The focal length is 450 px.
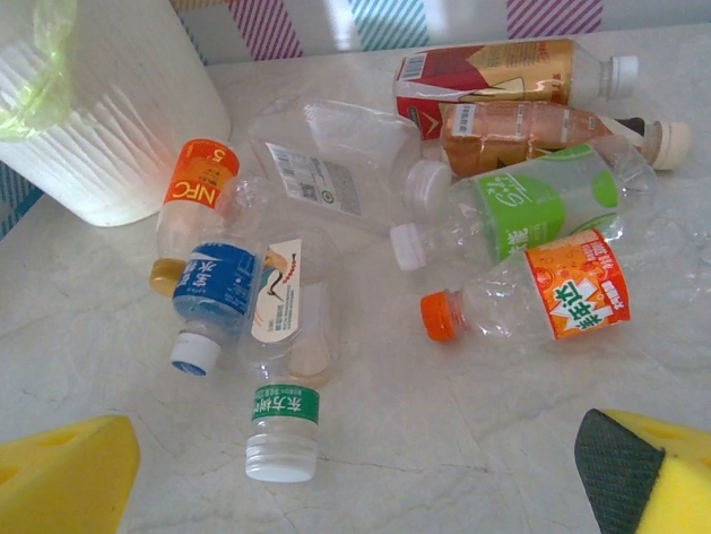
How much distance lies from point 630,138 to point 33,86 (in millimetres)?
444

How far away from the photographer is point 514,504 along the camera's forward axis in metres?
0.233

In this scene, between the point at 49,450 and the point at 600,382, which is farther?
the point at 600,382

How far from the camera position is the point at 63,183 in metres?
0.433

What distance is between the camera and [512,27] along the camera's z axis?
46.7 cm

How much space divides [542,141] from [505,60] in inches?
3.28

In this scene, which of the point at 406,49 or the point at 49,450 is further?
the point at 406,49

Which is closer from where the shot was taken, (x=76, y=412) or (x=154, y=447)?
(x=154, y=447)

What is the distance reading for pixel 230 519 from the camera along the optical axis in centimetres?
27.3

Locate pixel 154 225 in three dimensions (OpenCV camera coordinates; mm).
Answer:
(-216, -44, 472)

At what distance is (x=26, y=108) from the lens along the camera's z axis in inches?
13.81

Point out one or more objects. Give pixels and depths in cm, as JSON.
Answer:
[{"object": "bin", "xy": [106, 109], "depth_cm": 38.7}, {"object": "green-banded bottle", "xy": [282, 431], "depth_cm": 25.0}, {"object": "red-labelled bottle", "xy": [502, 72], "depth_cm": 34.4}, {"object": "orange-capped bottle", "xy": [536, 301], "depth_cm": 24.5}, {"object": "blue-labelled bottle", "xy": [214, 287], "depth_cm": 30.9}]

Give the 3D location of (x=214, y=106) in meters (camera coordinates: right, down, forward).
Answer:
(-0.160, -0.181, 0.499)

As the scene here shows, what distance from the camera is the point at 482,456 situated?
251 millimetres

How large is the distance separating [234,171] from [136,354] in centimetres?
18.9

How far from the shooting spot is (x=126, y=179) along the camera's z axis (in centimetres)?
44.0

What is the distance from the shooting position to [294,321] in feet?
0.889

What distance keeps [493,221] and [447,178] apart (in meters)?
0.058
